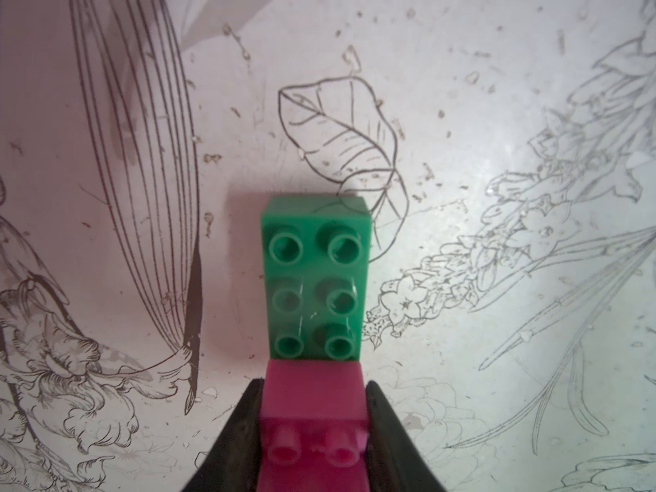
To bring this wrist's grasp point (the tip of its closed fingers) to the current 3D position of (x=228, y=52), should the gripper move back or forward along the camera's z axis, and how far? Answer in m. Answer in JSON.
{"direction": "back", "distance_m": 0.017}

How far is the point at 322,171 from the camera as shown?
9.4 cm

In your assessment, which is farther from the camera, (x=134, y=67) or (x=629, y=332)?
(x=629, y=332)

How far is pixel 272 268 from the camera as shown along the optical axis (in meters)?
0.082

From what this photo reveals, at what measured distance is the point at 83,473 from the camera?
0.172 metres

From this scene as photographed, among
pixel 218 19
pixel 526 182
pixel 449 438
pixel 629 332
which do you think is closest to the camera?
pixel 218 19

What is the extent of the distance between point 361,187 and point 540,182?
0.060m

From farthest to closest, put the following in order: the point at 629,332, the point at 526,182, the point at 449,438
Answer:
the point at 449,438 → the point at 629,332 → the point at 526,182

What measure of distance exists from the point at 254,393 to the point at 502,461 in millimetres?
156

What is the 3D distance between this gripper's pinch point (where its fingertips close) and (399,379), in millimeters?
56

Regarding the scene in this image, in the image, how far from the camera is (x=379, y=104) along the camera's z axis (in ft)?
0.280

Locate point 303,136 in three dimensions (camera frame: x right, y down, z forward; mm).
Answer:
(-8, -33, 89)

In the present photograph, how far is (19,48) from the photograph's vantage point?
77 mm

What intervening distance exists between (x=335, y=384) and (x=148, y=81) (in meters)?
0.105

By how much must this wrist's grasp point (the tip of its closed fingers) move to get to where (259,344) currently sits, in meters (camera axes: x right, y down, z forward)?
(-0.027, -0.007, 0.030)

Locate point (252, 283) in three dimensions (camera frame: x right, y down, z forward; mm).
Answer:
(-31, 14, 112)

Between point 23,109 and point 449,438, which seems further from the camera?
point 449,438

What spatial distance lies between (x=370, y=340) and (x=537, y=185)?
83 mm

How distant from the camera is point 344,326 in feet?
0.298

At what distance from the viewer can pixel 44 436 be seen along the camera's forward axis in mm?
156

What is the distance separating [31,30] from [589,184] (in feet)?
0.592

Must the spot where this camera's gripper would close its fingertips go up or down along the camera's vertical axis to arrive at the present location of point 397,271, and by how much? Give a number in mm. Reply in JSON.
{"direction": "up", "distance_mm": 40}

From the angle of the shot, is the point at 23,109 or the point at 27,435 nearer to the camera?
the point at 23,109

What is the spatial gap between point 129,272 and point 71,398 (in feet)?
0.302

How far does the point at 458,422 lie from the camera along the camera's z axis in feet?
0.484

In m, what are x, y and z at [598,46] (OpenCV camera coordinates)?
(0.075, -0.052, 0.080)

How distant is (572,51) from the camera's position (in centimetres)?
8.1
